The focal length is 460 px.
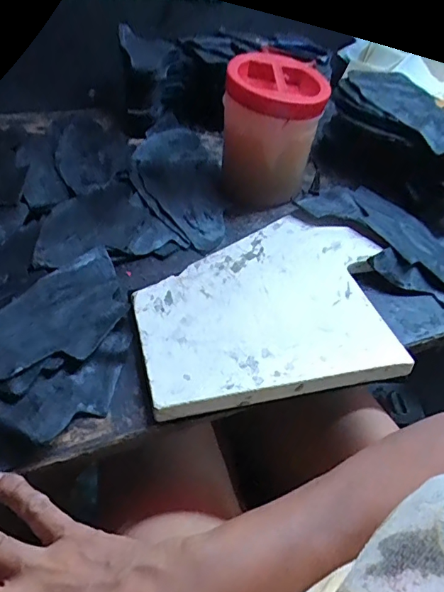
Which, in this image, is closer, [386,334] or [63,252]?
[386,334]

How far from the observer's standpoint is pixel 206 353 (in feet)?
1.264

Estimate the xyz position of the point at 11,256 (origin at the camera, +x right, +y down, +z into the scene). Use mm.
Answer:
(-207, -39, 458)

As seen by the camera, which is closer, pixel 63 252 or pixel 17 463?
pixel 17 463

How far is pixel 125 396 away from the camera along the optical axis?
0.373 m

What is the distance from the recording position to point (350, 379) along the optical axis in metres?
0.393

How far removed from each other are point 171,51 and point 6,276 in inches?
17.01

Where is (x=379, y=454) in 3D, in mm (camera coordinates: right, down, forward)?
(103, 104, 305)

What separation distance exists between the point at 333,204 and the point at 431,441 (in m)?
0.337

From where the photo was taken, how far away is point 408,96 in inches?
23.36

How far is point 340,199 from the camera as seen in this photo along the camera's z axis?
0.578m

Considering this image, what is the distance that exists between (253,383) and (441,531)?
208mm

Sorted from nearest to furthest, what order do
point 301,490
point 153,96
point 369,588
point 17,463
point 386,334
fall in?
point 369,588 → point 301,490 → point 17,463 → point 386,334 → point 153,96

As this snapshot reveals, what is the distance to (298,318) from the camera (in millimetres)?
430

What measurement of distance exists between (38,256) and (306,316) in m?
0.266

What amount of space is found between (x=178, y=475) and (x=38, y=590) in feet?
0.600

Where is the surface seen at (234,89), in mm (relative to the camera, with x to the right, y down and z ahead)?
(13, -224, 503)

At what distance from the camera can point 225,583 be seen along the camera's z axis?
23.3cm

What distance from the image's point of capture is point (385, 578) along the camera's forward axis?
0.538 ft

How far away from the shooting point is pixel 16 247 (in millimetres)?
468

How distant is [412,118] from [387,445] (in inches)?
16.84

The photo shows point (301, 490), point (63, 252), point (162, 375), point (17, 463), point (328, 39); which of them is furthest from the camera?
point (328, 39)
